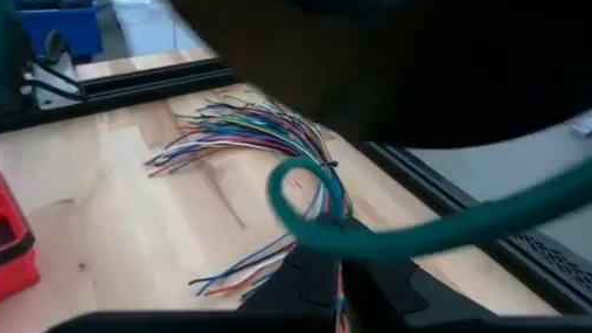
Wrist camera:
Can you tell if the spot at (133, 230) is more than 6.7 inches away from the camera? yes
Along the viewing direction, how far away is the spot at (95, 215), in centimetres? roughly 37.2 centimetres
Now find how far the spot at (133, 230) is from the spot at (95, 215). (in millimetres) roughly 47 millimetres
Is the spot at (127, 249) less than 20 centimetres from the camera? no
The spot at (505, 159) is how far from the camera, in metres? roughly 1.805 metres
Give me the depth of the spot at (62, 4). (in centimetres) roughly 165.5 centimetres
